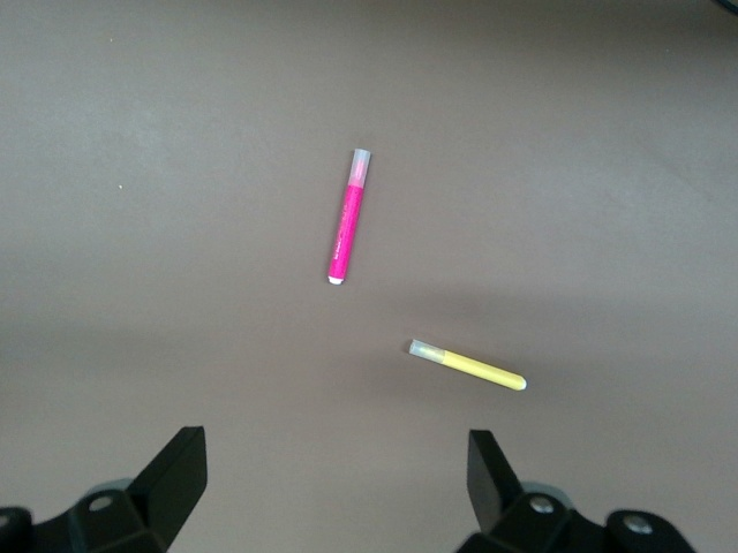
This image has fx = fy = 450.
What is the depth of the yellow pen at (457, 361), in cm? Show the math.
Real size ≈ 13.4 cm
Endpoints: (411, 346), (525, 385)
Size in the image = √((525 − 411)² + (385 − 346)²) = 120 px
Distance from the camera = focal length × real size / size in the image = 450 × 13.4 / 120 = 50.2 cm
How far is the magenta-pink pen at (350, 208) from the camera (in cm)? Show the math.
Real size ≈ 13.4 cm
Endpoints: (334, 284), (363, 150)
Size in the image = √((363 − 334)² + (284 − 150)²) = 137 px
Distance from the camera = focal length × real size / size in the image = 450 × 13.4 / 137 = 44.0 cm
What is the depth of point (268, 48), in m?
0.421
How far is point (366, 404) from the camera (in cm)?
47.8
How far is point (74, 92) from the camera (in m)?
0.412
